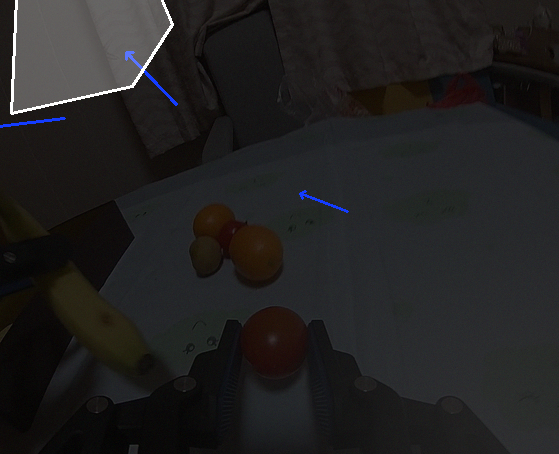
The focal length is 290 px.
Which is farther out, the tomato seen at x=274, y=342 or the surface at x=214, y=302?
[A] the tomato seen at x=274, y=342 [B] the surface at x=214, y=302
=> B
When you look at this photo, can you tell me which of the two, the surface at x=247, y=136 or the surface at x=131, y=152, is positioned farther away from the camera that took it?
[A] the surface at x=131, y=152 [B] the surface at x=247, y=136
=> A
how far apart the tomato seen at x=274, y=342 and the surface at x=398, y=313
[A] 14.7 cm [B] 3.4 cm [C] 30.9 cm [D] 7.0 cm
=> D
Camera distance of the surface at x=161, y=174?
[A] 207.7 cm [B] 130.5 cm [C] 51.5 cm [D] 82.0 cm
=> B
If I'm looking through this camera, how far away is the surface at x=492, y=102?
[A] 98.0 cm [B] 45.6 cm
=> A
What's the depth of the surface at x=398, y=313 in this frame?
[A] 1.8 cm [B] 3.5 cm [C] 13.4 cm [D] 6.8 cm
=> C
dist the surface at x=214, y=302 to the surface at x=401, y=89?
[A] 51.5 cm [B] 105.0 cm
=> B
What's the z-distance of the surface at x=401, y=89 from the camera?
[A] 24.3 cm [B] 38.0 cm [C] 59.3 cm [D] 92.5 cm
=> D
